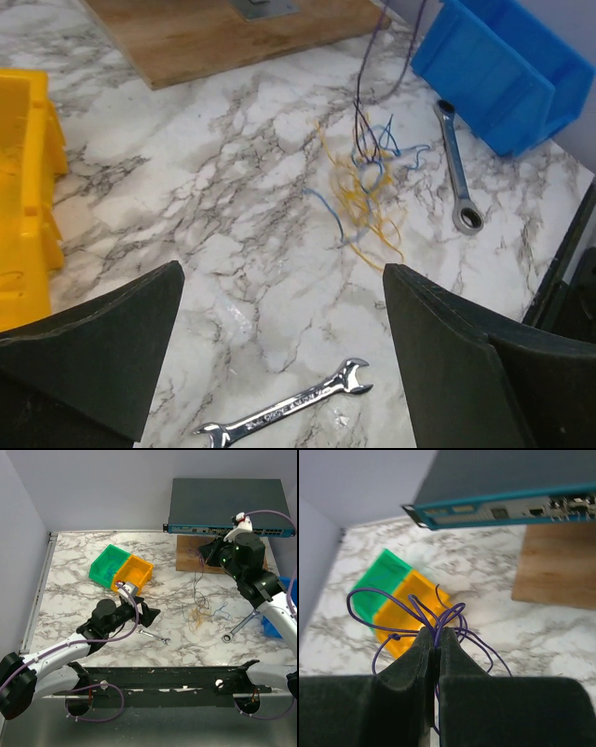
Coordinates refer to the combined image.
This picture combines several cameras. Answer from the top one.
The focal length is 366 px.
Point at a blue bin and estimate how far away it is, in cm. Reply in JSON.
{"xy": [502, 76], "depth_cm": 47.4}
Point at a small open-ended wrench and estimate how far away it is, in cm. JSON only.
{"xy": [283, 408], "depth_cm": 27.2}
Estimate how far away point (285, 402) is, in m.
0.28
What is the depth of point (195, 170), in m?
0.36
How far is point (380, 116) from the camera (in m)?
0.49
